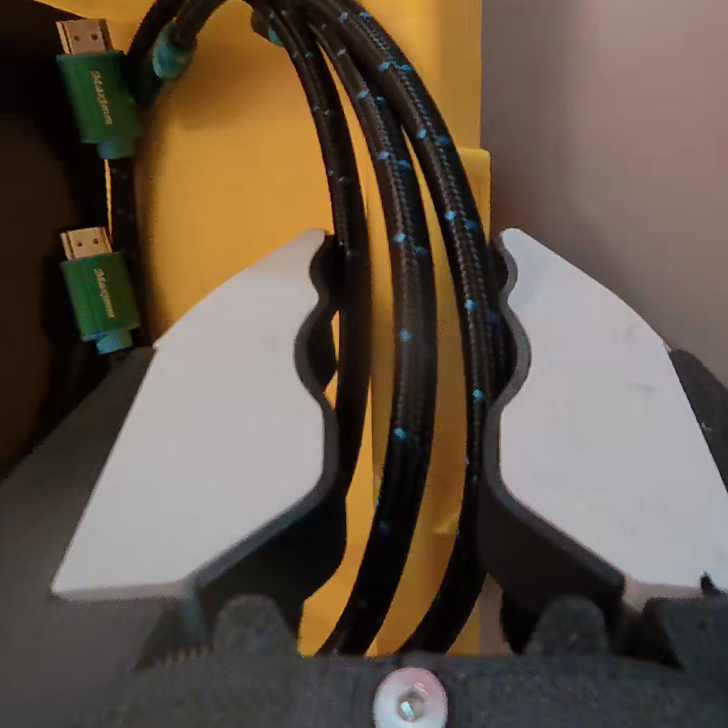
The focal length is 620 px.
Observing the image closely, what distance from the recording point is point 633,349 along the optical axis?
9.1 centimetres

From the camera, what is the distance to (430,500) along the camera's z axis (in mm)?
125

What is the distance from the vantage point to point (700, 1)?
12.1 centimetres

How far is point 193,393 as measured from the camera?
8.9 centimetres

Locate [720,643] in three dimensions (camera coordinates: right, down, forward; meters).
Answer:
(0.034, 0.025, 0.060)

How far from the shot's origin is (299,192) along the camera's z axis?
17.8 centimetres

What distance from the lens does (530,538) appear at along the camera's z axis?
2.79 inches

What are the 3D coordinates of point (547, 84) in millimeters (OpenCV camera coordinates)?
(46, -70, 143)

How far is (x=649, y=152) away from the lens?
5.30 inches

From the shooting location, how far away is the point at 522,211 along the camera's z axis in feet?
0.508

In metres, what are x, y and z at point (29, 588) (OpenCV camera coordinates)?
(-0.032, 0.021, 0.068)

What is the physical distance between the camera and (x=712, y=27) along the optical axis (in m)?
0.121
